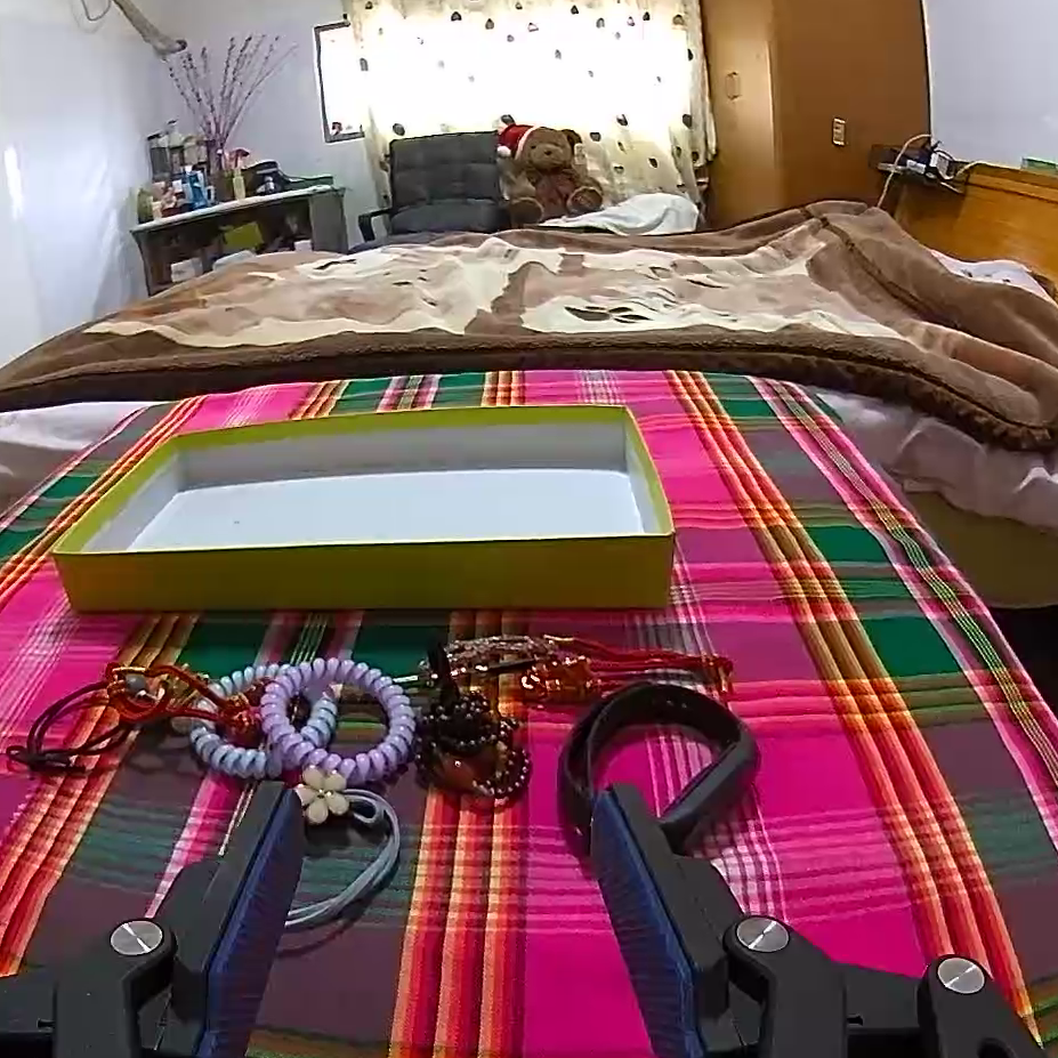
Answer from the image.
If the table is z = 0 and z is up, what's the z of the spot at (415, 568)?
2.0 cm.
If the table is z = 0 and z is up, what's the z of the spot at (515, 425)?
2.2 cm.
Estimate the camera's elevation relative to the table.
16.6 cm.
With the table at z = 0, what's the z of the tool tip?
6.0 cm.
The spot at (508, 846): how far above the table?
0.0 cm.
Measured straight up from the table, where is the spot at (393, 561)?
2.4 cm.
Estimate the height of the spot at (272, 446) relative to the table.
1.7 cm.
